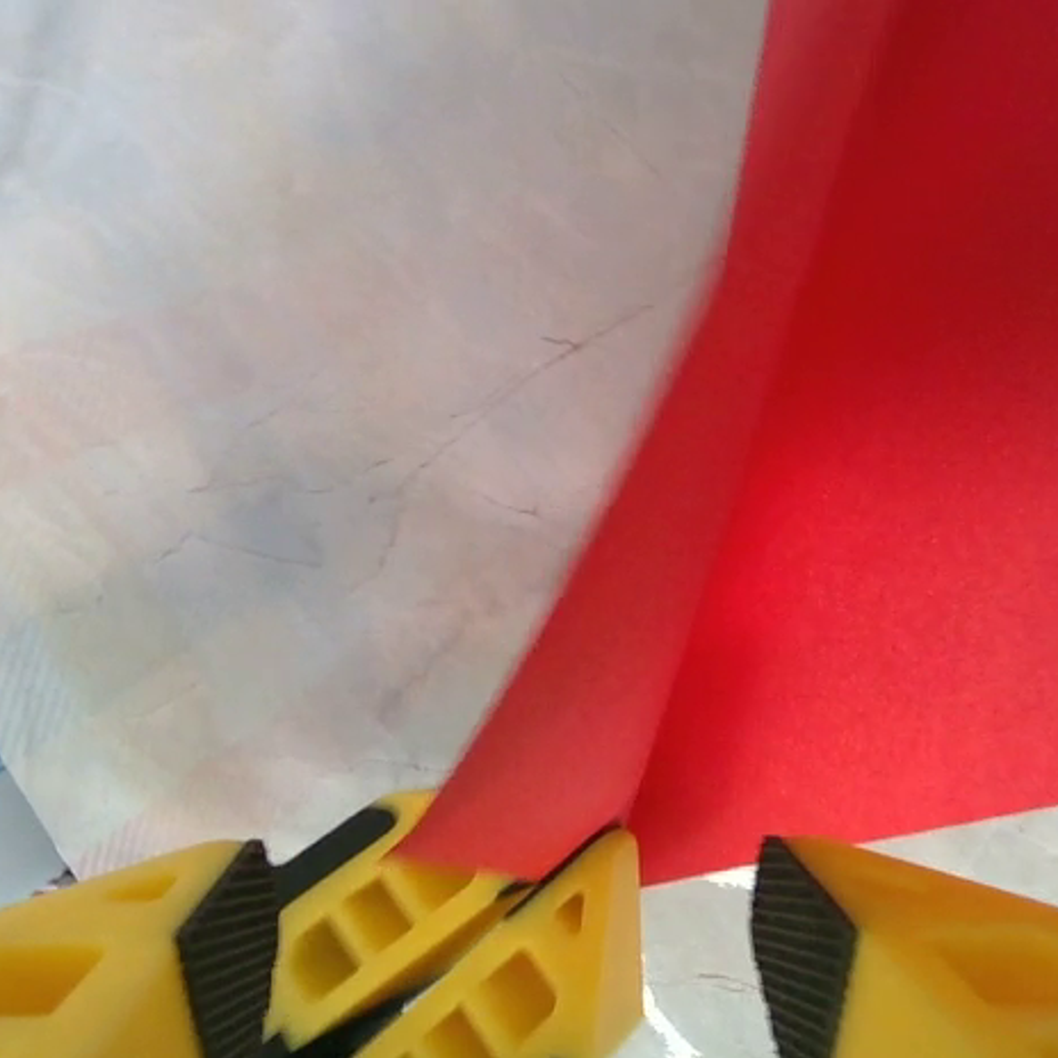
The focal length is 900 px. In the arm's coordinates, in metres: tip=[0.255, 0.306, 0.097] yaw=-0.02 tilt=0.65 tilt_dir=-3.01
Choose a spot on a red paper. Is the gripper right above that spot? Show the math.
Red paper: pixel (906, 578)
Spot straight below the gripper: (803, 546)
Gap right in the image ≈ 0.016 m
Gap up in the image ≈ -0.002 m
Image right, in the arm's axes = (cos(yaw), sin(yaw)) = (cos(-0.02), sin(-0.02)) = (1.000, -0.020)
Image up, in the arm's axes = (-sin(yaw), cos(yaw)) = (0.020, 1.000)
Move = gap right × image right + gap up × image up = 0.016 × (1.000, -0.020) + (-0.002) × (0.020, 1.000) = (0.016, -0.002) m
Target = tip + move = (0.255, 0.306) + (0.016, -0.002) = (0.271, 0.304) m
Length of the move = √(0.016² + (-0.002)²) = 0.016 m
Lined up (within 0.02 m)? 0.016 < 0.02, so yes
